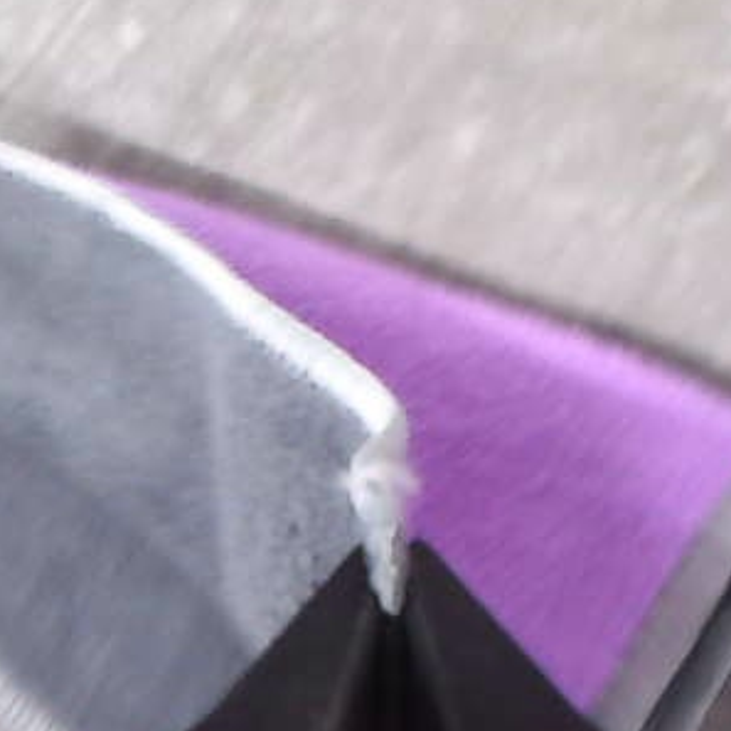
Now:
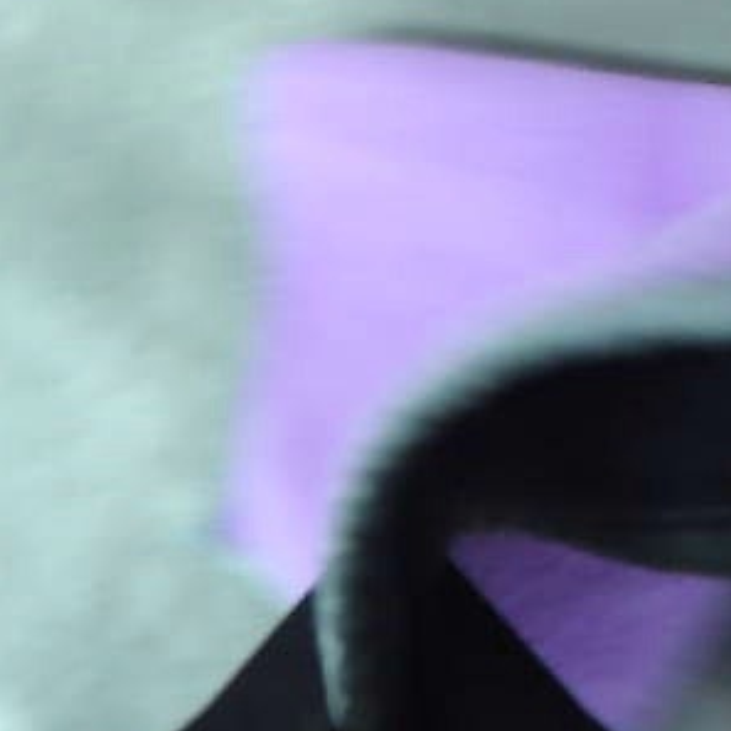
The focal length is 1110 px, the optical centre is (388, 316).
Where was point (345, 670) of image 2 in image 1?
on the gripper
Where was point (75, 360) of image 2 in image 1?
out of view
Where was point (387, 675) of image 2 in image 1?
on the gripper
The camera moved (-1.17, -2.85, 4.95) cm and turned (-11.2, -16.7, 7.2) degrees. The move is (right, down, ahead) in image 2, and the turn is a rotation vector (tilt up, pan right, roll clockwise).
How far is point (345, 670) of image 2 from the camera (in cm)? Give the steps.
Match in image 1: it moves with the camera, so can't triangulate
Estimated depth: about 9.2 cm
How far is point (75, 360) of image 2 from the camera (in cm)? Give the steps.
Match in image 1: out of view, so can't triangulate
Estimated depth: about 36.3 cm
